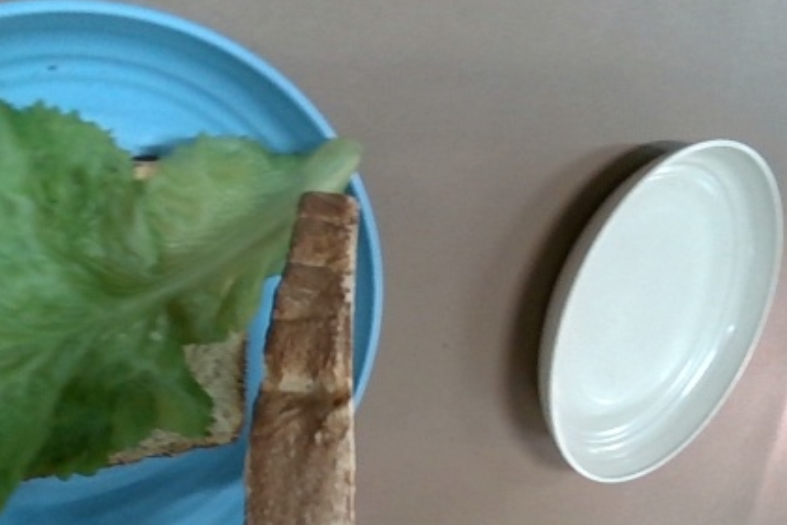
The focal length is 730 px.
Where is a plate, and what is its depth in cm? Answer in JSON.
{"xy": [664, 289], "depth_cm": 41.9}
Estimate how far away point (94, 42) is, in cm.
19.8
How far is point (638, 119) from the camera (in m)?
0.364
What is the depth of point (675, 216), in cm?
39.9
